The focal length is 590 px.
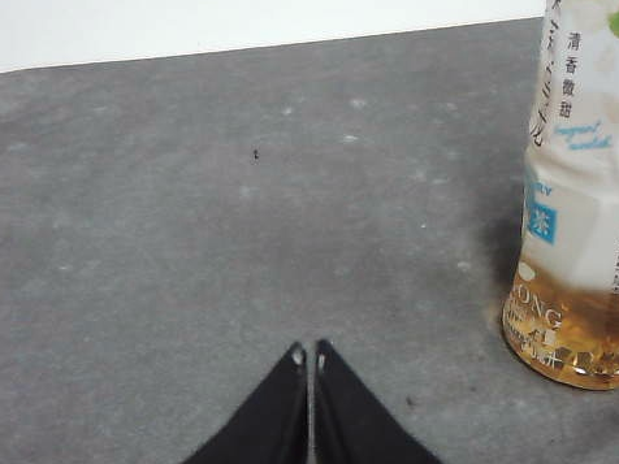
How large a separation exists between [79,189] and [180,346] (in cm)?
19.4

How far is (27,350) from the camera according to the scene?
0.977 feet

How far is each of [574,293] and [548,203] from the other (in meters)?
0.037

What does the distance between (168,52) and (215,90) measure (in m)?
0.135

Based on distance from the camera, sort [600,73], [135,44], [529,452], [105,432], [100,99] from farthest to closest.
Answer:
[135,44] > [100,99] > [105,432] > [529,452] > [600,73]

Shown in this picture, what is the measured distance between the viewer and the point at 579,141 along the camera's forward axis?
202 mm

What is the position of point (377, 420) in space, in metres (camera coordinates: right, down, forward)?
(0.010, 0.028, 0.089)

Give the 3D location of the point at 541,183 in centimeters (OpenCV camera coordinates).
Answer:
(8.9, -1.8, 22.6)

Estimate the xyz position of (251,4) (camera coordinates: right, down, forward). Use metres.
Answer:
(-0.064, -0.251, 0.646)

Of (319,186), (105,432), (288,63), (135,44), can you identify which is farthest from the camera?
(135,44)

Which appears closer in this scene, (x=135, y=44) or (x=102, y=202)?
(x=102, y=202)

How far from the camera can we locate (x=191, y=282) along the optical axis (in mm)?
331

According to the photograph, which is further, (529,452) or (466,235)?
(466,235)

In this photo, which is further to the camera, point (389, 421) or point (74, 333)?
point (74, 333)

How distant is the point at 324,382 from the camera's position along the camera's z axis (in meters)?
0.102

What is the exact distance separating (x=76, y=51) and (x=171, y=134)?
253 millimetres

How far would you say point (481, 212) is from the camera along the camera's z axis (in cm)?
36.4

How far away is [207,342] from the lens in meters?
0.291

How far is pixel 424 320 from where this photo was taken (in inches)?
11.46

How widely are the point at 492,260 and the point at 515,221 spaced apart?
0.140 ft

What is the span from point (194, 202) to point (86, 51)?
365 millimetres

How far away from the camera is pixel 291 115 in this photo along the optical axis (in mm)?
511

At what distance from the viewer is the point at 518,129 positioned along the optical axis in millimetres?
452
